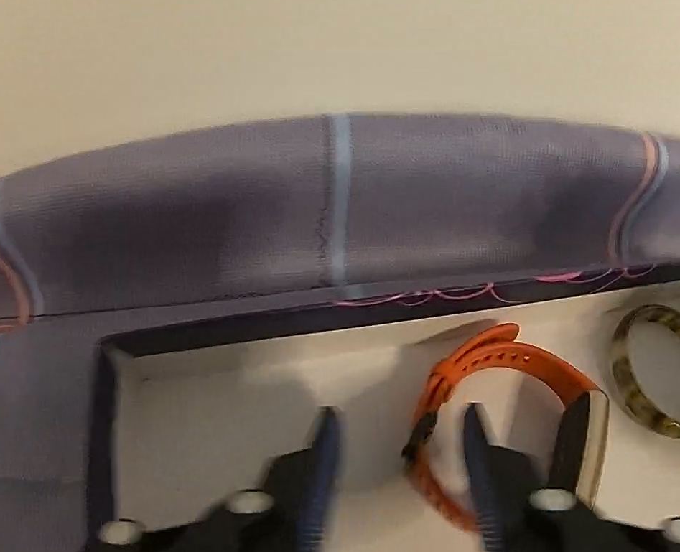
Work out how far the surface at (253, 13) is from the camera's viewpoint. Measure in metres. 0.141
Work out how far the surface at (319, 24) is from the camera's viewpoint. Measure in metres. 0.148
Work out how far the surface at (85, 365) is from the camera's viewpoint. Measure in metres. 0.148
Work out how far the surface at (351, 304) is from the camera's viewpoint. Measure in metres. 0.135
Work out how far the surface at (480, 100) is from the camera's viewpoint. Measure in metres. 0.180
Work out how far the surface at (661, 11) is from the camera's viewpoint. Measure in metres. 0.139
